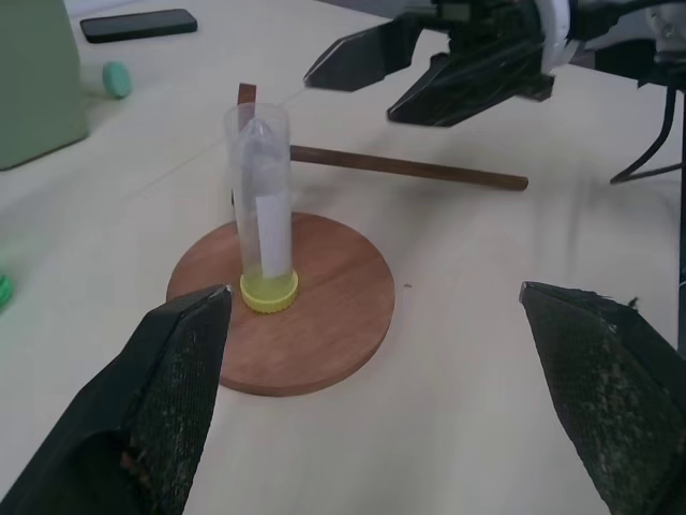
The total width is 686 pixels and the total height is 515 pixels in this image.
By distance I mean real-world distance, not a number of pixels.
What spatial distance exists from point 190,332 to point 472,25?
0.673 feet

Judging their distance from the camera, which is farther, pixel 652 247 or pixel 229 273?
pixel 652 247

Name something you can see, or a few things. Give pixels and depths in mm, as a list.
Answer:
- wooden pole (407,165): 349 mm

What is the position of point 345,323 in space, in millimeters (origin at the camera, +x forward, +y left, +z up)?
(243, -1, -37)

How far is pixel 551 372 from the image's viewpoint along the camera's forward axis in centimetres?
9.0

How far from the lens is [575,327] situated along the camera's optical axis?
0.08 meters

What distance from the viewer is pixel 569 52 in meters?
0.22

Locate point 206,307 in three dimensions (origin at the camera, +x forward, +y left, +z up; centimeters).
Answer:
(8.6, 2.8, -1.0)

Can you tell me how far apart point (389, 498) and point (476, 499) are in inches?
1.53

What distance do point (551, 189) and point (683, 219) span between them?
0.12m

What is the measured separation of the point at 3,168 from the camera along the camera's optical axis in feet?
1.15

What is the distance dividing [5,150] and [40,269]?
0.459 ft

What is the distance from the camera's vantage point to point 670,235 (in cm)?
33.0

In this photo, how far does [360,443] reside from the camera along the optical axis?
0.21 m

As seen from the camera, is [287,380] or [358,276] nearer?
[287,380]

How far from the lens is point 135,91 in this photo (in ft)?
1.50

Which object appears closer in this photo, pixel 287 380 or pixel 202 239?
pixel 287 380

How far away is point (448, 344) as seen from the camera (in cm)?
24.8
